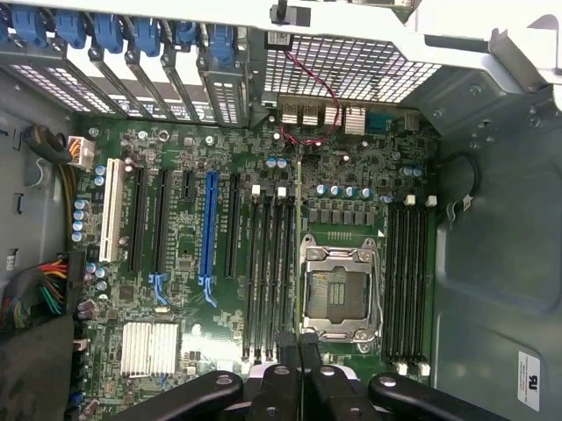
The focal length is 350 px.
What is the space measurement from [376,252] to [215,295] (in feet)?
0.487

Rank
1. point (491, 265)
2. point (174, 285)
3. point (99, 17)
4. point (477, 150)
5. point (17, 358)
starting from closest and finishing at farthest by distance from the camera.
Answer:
point (99, 17)
point (17, 358)
point (491, 265)
point (477, 150)
point (174, 285)

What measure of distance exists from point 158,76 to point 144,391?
25.4 centimetres

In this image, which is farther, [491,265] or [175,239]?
[175,239]

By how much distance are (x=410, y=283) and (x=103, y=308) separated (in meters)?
0.271

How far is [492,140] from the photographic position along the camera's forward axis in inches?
9.84

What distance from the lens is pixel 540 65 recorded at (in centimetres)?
17.6

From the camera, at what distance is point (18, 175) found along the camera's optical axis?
235 mm

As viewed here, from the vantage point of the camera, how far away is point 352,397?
0.277ft

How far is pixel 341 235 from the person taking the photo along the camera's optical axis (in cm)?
31.2

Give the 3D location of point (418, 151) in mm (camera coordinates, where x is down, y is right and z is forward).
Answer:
(-60, 130, 323)

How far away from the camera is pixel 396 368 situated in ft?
0.974

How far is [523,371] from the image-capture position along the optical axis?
21.1 centimetres

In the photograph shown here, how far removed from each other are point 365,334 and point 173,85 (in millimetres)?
254

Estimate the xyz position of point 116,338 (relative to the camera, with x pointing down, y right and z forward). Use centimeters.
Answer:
(10.6, -14.0, 29.3)

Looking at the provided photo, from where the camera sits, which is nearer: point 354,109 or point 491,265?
point 491,265

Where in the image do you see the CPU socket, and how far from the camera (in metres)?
(342,294), 0.308 metres

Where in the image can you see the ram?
(299, 236)

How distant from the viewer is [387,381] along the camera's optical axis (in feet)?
0.306
